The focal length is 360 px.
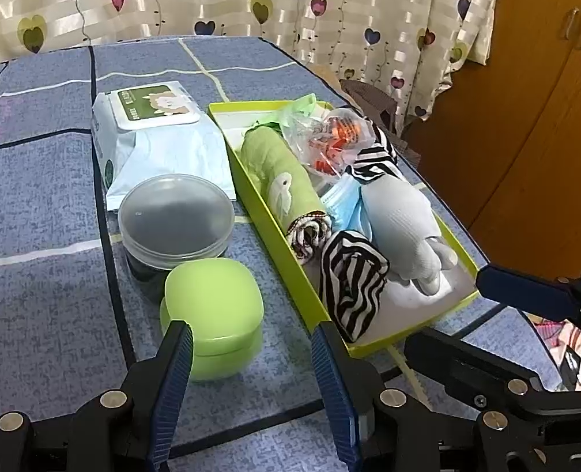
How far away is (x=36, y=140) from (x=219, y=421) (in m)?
0.33

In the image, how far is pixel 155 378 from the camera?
0.08m

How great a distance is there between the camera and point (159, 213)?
0.659 feet

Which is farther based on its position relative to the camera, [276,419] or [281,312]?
[281,312]

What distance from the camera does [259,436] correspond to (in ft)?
0.59

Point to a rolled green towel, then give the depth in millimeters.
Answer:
(280, 177), 257 millimeters

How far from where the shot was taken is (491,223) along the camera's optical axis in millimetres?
980

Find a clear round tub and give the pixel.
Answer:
(175,223)

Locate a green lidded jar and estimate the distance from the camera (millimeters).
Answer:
[214, 316], 162 millimeters

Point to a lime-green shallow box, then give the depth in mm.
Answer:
(252, 195), 274 mm

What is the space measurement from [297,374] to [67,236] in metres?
0.20

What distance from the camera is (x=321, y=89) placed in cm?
48.9

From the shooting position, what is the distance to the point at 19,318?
0.18 metres

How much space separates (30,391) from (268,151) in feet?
0.79

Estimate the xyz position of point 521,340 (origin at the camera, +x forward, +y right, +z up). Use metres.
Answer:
(0.270, 0.219, -0.095)

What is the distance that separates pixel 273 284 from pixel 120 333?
0.11m

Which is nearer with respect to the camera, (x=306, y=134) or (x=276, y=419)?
(x=276, y=419)

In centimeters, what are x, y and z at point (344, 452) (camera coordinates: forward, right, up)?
(7.5, 1.5, -5.3)

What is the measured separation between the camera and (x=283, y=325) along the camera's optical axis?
0.23 metres

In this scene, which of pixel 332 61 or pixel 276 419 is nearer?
pixel 276 419

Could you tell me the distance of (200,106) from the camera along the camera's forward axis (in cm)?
40.2
